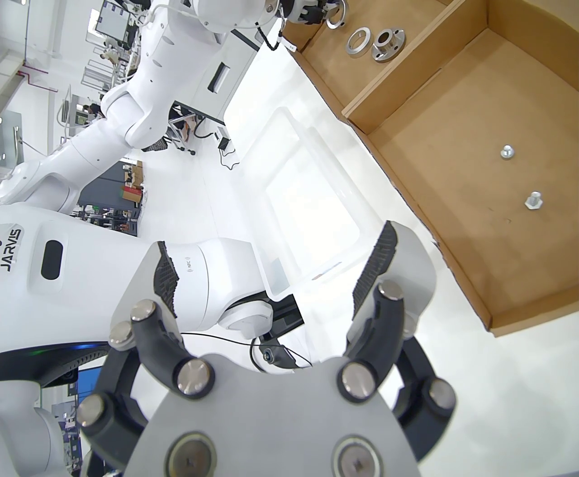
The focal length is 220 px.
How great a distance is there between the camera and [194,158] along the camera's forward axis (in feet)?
8.937

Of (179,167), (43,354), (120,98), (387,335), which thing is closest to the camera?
(387,335)

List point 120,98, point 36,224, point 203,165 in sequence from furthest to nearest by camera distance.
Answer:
point 203,165 → point 120,98 → point 36,224

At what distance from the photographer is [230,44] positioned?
823mm

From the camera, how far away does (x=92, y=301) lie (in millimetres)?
334

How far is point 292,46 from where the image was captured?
45.3 centimetres

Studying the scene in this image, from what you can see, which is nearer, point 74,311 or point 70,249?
point 74,311

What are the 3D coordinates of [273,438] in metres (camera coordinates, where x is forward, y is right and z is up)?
(0.048, -0.001, -0.048)

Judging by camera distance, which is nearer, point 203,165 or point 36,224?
point 36,224

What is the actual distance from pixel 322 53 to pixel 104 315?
0.648 meters

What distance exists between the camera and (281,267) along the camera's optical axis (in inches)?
17.19

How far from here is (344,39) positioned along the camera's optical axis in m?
0.409

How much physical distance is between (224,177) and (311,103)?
1784mm

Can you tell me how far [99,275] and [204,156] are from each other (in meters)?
2.409

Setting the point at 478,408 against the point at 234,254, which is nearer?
the point at 478,408

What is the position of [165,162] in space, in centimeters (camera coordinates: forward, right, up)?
(361.5, -191.4, 114.9)

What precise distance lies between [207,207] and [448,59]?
2.297m

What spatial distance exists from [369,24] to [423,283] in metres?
0.512

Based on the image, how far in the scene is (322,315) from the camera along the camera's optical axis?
15.67 inches

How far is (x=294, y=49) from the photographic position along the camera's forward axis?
0.455 metres

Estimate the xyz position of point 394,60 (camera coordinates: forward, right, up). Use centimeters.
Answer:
(26.8, 15.3, 22.6)

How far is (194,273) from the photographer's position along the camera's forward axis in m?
0.473

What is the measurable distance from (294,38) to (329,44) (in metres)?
0.085
